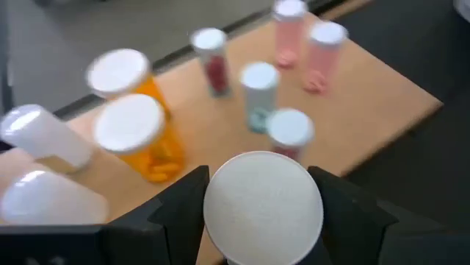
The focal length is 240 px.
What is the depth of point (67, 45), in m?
1.774
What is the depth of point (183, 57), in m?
1.580
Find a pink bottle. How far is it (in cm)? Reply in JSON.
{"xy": [328, 33], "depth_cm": 18.3}
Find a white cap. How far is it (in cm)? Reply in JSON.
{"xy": [129, 124], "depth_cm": 15.0}
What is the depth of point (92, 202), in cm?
17.3
